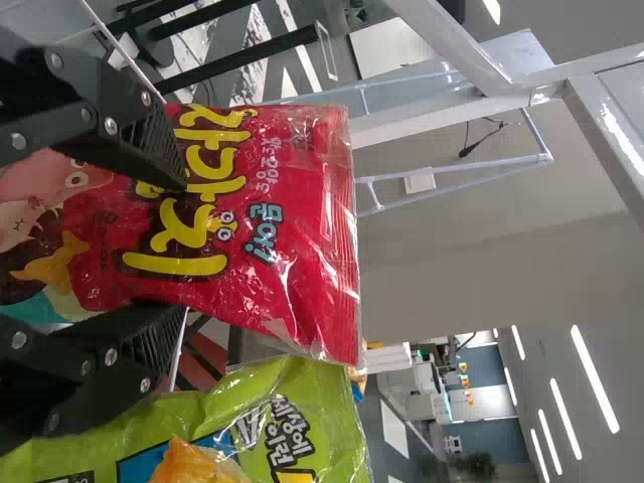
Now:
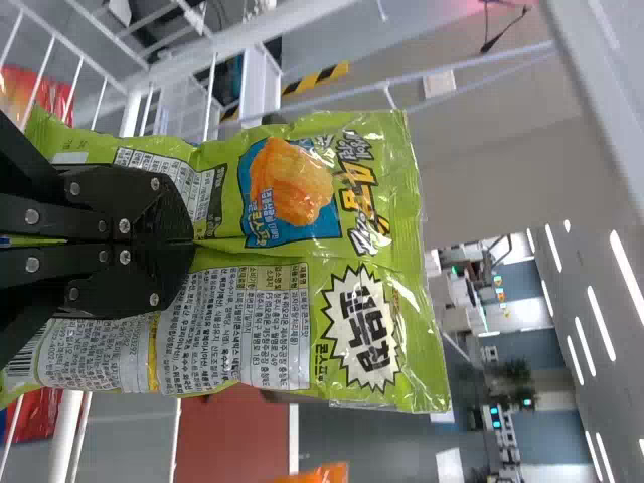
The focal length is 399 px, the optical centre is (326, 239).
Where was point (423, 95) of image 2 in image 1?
[404, 191]
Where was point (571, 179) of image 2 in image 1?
[544, 284]
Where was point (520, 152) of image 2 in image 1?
[497, 255]
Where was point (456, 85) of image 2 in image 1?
[436, 185]
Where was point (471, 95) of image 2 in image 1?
[450, 197]
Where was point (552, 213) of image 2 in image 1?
[526, 315]
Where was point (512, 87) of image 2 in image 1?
[490, 192]
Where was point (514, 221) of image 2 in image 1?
[488, 320]
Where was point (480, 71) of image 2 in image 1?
[459, 175]
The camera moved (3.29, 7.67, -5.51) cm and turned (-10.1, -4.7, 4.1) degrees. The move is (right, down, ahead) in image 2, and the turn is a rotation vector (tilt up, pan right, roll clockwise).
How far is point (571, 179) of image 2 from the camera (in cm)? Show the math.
Same point in image 1: (544, 284)
Lens distortion: small
With the camera's turn undone = (544, 284) rotated by (10.1, 4.7, -4.1) degrees = (589, 196)
Parallax in x = 589 − 571 = 18 px
Pixels from centre = 589 − 326 = 263 px
Depth = (focal length × move right − pixels from centre × move ahead) / parallax = (399 × 3.29 − 263 × (-5.51)) / 18 = (1312.71 − (-1449.13)) / 18 = 2761.84 / 18 = 153.4 cm
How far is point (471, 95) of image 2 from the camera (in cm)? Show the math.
Same point in image 1: (450, 197)
Lens distortion: small
With the camera's turn undone = (450, 197) rotated by (10.1, 4.7, -4.1) degrees = (486, 111)
Parallax in y = 111 − 95 = 16 px
Pixels from centre = 111 − 239 = -128 px
Depth = (focal length × move down − pixels from centre × move ahead) / parallax = (399 × 7.67 − (-128) × (-5.51)) / 16 = (3060.33 − 705.28) / 16 = 2355.05 / 16 = 147.2 cm
